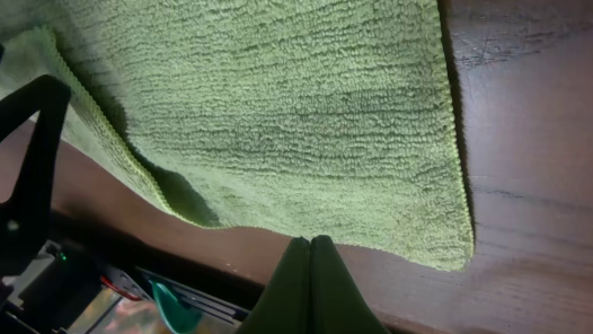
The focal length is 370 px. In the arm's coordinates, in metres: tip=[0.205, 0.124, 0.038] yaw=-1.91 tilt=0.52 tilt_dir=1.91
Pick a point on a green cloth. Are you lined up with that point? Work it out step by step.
Green cloth: pixel (249, 45)
Where the gripper would land: (364, 140)
Offset right in the picture ≈ -0.044 m
Offset up in the picture ≈ 0.026 m
Picture right, in the arm's axes = (cos(yaw), sin(yaw)) = (cos(-1.91), sin(-1.91)) = (-0.333, -0.943)
Picture up, in the arm's axes = (-sin(yaw), cos(yaw)) = (0.943, -0.333)
Move = offset right × picture right + offset up × picture up = -0.044 × (-0.333, -0.943) + 0.026 × (0.943, -0.333) = (0.039, 0.033) m
Target = tip + move = (0.205, 0.124) + (0.039, 0.033) = (0.244, 0.157) m
Length of the move = √(0.039² + 0.033²) = 0.051 m
Lined up (within 0.02 m)? 0.051 ≥ 0.02, so no
